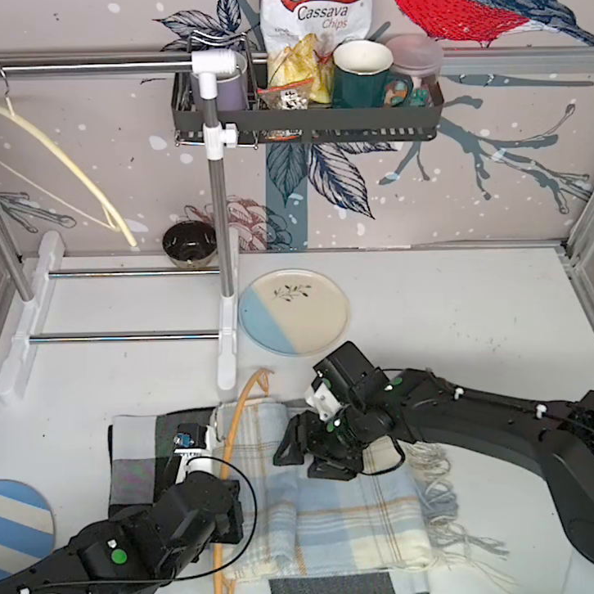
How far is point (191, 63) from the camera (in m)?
0.74
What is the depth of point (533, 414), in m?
0.55
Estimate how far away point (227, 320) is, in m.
1.08
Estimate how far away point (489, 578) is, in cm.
82.5
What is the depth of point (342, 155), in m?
1.15
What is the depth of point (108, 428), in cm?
97.3
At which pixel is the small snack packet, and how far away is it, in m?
(285, 96), 0.859 m
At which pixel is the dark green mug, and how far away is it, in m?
(366, 75), 0.807 m
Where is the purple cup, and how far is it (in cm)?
(233, 92), 83.3 cm
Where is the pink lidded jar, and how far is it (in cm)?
(418, 57), 85.8 cm
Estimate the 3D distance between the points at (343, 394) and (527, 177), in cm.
70.7
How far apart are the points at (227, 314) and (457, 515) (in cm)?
50.1
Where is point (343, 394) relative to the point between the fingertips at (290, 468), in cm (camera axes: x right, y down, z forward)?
6.2, -12.8, -12.0
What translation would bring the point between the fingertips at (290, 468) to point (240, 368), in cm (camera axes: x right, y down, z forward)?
-8.2, -13.1, 15.7
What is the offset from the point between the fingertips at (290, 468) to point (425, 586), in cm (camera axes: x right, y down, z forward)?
18.0, 13.9, -7.5
